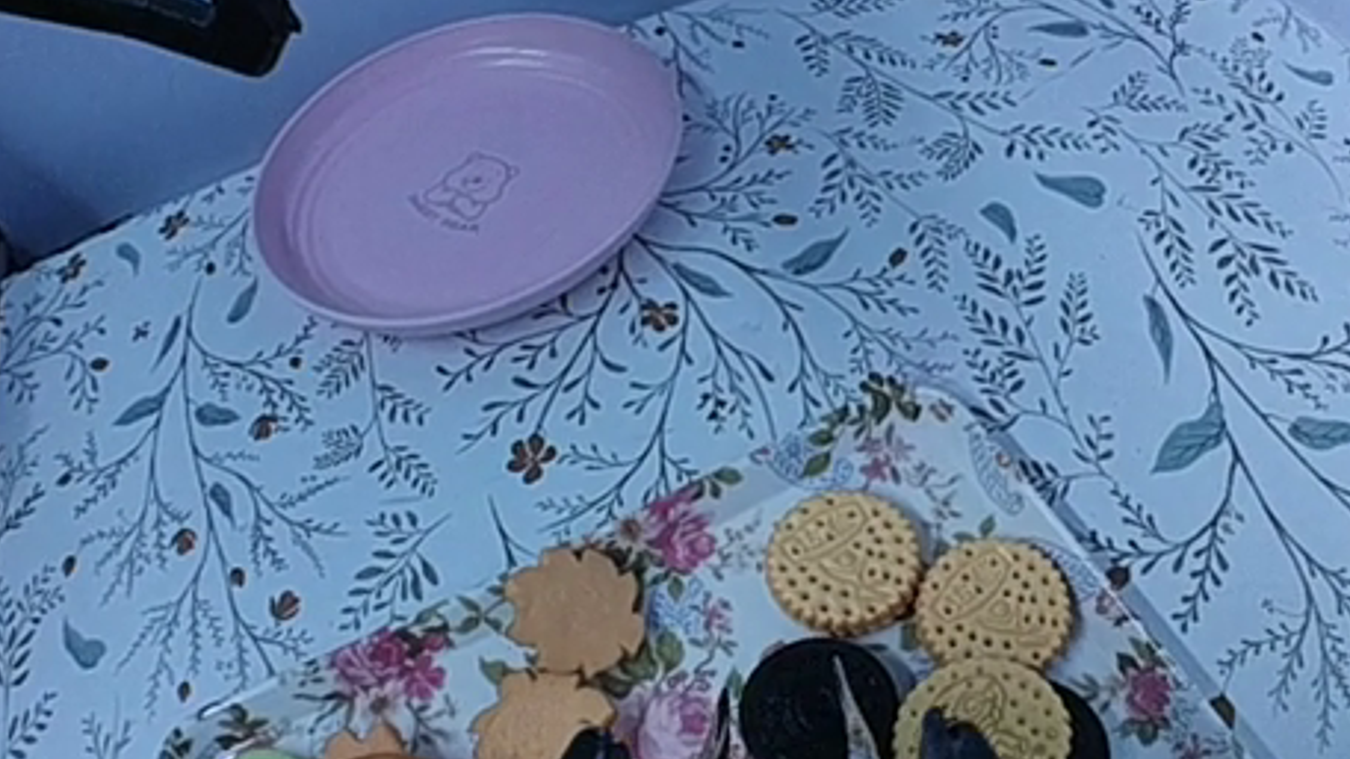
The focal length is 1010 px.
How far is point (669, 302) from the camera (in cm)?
39.0
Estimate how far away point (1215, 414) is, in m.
0.335
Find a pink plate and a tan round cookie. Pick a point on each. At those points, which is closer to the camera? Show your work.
Pink plate: at (482, 158), depth ≈ 44.8 cm
Tan round cookie: at (843, 553), depth ≈ 29.8 cm
Compare the depths: 29.8 < 44.8
Closer to the camera: tan round cookie
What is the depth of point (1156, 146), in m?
0.431
